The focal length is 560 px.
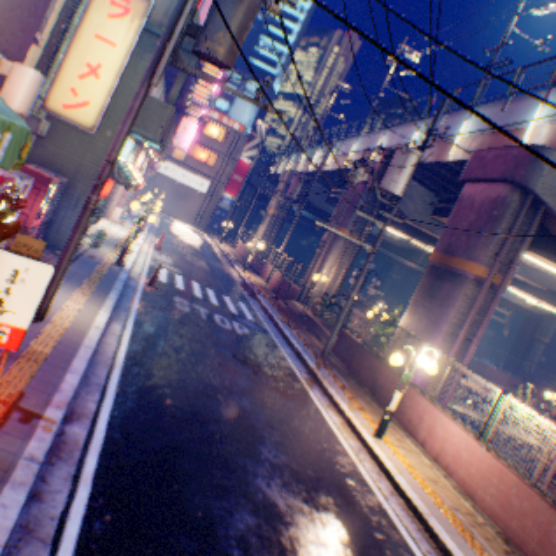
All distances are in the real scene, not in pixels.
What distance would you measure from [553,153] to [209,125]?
1950 inches

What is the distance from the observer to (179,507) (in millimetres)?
6931

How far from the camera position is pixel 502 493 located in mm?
11410

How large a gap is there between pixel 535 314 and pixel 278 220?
2970 cm

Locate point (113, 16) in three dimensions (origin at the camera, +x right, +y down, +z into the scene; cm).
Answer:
(-384, -606, 1234)

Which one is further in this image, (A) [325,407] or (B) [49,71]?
(A) [325,407]

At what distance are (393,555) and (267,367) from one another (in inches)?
301

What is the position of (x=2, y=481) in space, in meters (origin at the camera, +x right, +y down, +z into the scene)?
(-2.67, 1.94, 5.40)

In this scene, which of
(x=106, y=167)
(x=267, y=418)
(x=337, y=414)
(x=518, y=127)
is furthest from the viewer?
(x=518, y=127)

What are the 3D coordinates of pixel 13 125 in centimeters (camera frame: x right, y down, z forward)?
(-186, -107, 374)

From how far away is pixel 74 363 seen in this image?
8.93 m

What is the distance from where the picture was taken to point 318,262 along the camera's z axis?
3263 centimetres

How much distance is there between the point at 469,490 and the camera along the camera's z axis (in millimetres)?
12262

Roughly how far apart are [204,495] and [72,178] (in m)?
11.9

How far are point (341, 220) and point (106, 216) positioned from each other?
13.3 metres

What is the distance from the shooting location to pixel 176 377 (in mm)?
11323

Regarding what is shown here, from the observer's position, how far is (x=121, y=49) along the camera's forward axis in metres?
12.5

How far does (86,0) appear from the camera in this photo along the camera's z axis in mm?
12742

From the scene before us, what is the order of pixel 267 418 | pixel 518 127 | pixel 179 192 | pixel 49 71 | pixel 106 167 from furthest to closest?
pixel 179 192 > pixel 518 127 > pixel 49 71 > pixel 267 418 > pixel 106 167

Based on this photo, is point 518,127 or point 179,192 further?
point 179,192

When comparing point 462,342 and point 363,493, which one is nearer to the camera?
point 363,493

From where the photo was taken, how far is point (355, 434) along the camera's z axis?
43.9ft

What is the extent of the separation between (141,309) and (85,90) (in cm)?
594
